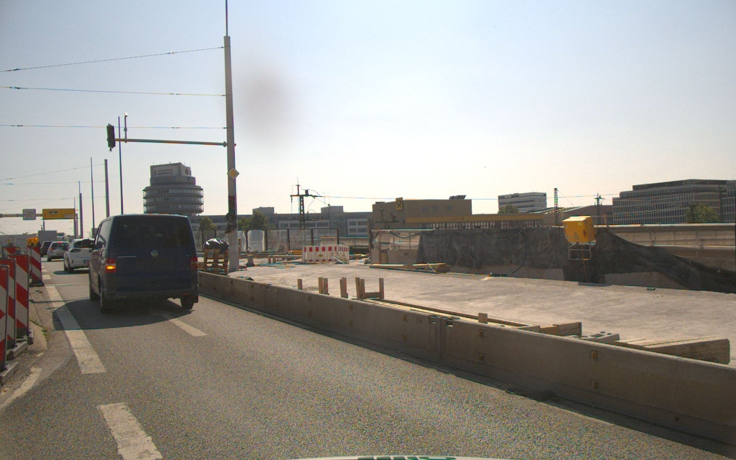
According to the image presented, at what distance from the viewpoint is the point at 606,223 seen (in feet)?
55.0

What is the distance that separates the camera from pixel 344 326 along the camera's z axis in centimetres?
950

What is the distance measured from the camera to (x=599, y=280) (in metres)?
17.1

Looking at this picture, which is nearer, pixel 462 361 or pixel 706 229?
pixel 462 361

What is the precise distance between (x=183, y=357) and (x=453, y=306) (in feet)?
21.6

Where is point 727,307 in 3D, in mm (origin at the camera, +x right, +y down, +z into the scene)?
(6392, 1393, 11184)

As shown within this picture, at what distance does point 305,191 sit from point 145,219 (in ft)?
161

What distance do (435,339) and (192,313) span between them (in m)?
6.68

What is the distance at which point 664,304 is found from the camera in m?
11.8

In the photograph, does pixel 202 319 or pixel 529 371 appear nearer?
pixel 529 371

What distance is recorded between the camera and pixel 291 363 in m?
7.52

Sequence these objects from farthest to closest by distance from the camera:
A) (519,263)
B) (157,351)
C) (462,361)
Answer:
(519,263) > (157,351) > (462,361)

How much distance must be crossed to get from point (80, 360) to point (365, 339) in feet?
12.3

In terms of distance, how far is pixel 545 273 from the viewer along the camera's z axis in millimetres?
18807

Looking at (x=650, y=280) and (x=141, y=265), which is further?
(x=650, y=280)

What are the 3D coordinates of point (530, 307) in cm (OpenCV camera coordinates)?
(318, 157, 1255)

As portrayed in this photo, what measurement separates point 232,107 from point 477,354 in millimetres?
23043

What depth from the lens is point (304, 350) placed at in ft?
27.5

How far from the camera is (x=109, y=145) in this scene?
24.8m

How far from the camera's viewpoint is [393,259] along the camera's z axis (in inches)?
1031

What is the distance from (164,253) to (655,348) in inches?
363

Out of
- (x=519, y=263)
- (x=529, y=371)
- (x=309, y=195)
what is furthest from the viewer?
(x=309, y=195)

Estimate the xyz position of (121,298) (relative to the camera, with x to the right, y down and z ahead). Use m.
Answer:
(-4.71, 1.28, 11.54)
